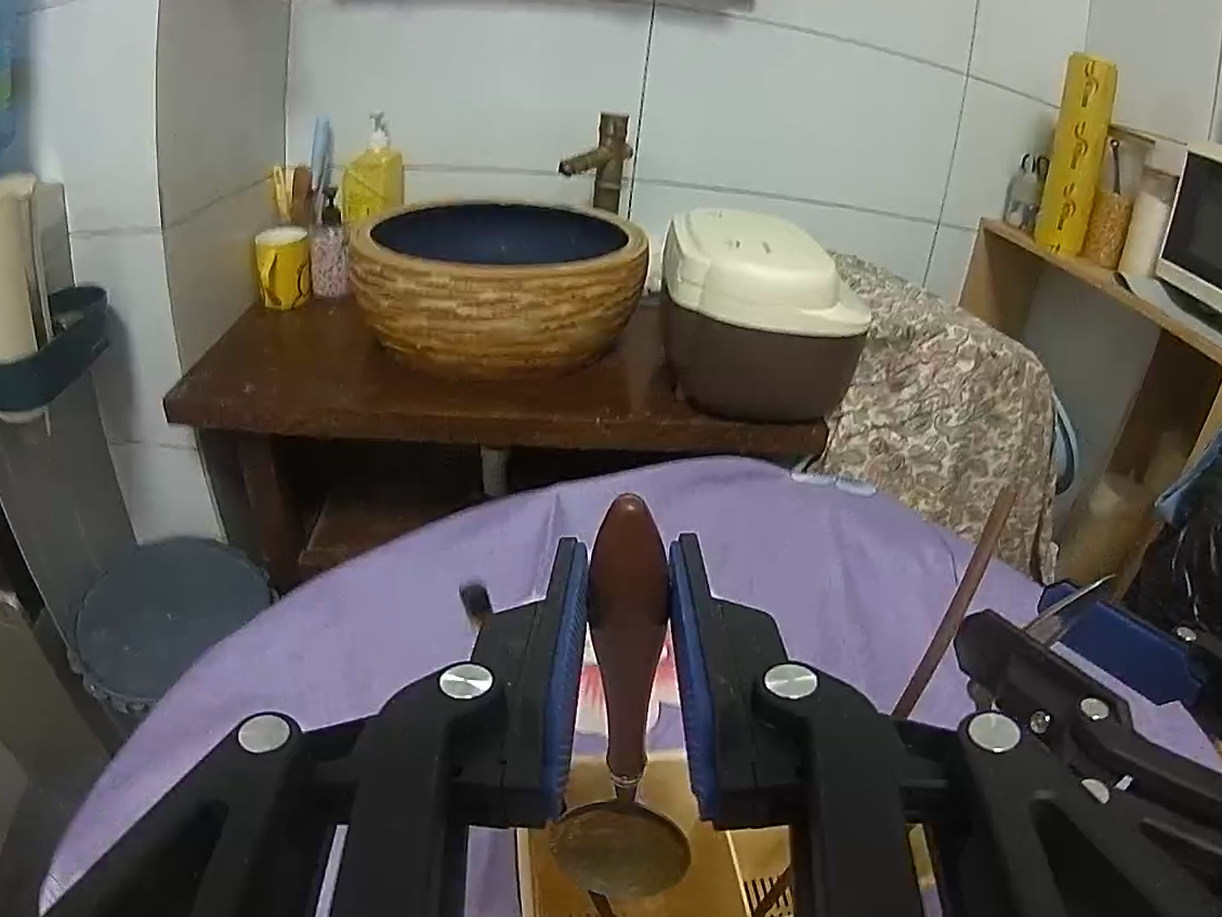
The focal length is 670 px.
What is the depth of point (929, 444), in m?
0.75
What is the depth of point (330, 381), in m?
0.72
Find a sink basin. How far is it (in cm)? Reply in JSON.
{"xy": [462, 288], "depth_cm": 66.5}
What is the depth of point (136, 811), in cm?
23.4
